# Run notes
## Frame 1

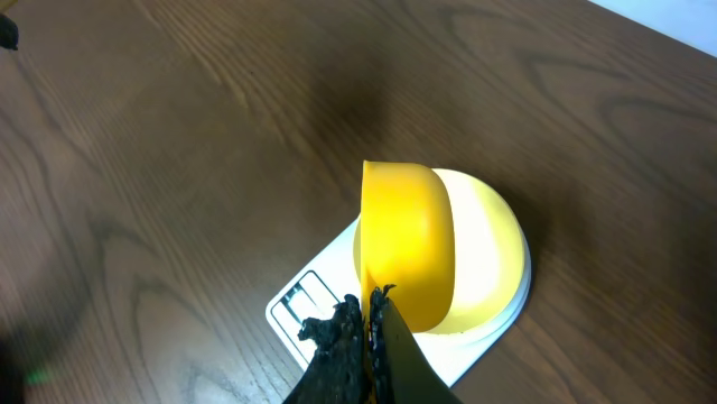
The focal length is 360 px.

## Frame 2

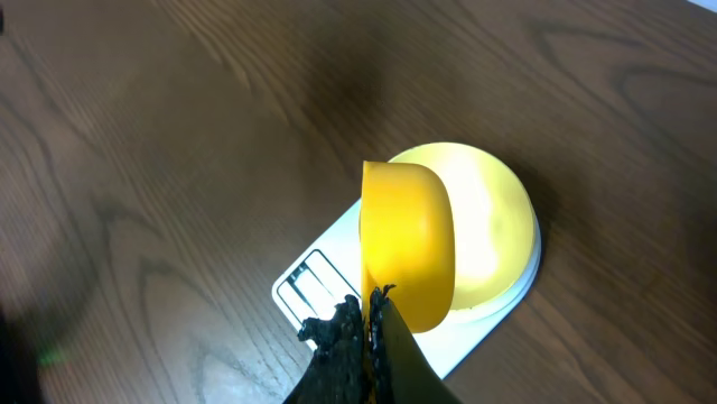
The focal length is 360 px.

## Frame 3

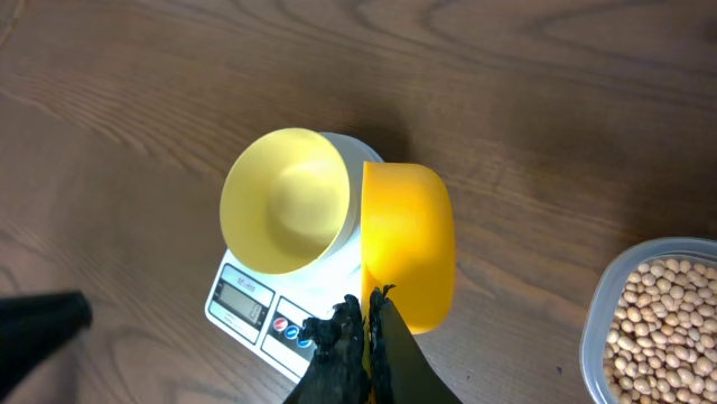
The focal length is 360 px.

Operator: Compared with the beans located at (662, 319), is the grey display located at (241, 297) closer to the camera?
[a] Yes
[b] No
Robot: b
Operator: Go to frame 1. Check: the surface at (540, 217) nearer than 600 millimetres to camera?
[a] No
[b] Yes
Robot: b
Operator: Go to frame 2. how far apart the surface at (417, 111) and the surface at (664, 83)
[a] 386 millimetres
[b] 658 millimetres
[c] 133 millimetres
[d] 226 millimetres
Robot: d
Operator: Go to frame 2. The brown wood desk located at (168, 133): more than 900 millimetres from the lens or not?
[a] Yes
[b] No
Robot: b
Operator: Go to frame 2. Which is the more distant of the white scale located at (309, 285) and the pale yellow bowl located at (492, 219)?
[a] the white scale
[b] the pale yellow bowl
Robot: a
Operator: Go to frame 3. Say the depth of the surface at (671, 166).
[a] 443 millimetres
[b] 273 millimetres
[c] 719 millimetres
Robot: b
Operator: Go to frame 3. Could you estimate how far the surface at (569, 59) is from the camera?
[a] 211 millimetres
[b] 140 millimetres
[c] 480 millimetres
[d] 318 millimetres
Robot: d
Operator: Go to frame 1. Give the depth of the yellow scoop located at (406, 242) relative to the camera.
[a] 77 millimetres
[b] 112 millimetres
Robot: b
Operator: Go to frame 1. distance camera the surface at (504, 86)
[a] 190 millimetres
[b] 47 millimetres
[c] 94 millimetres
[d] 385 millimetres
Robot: d
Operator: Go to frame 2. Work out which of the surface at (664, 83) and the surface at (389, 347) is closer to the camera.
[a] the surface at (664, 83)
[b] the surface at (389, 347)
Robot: b
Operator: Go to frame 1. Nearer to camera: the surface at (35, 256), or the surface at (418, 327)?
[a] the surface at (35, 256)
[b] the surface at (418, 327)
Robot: b
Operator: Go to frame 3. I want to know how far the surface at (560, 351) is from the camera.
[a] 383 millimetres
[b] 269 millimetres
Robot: b
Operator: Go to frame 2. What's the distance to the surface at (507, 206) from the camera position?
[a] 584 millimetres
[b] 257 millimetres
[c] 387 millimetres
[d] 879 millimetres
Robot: b
